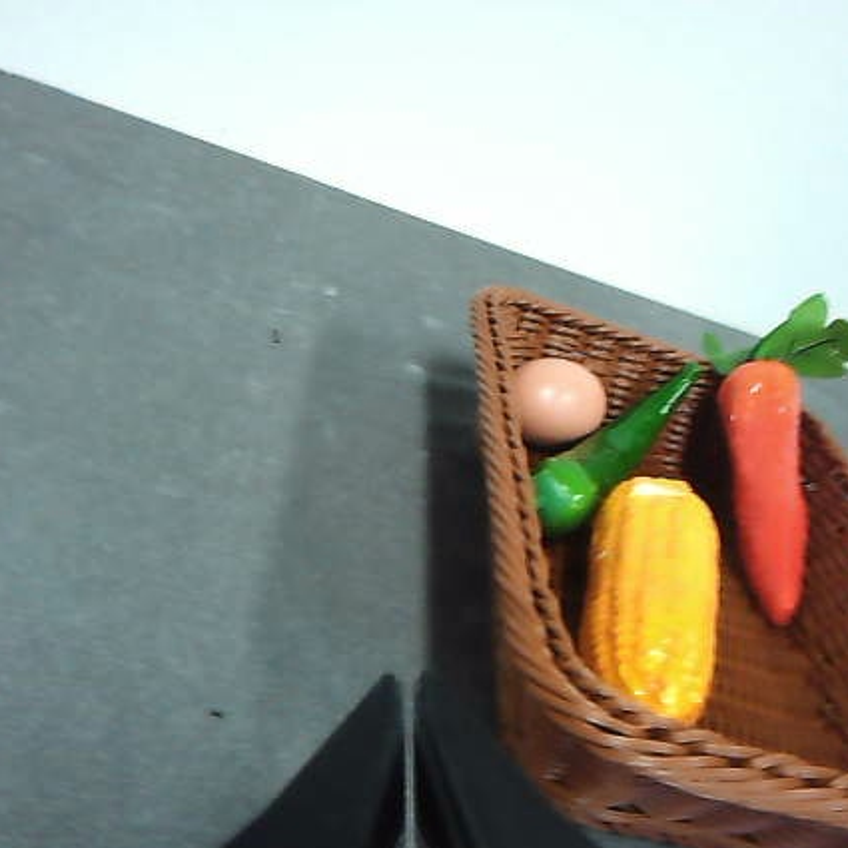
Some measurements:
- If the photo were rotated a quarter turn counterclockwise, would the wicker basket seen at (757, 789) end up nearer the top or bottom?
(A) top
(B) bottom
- A
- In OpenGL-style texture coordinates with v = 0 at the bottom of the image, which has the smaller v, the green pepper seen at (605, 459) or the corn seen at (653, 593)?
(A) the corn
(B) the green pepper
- A
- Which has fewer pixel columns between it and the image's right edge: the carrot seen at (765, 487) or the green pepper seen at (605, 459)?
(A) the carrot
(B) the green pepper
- A
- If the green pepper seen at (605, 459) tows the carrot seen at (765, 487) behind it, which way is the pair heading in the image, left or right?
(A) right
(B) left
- B
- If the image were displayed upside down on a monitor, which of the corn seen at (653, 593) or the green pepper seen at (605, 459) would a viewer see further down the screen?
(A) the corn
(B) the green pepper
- B
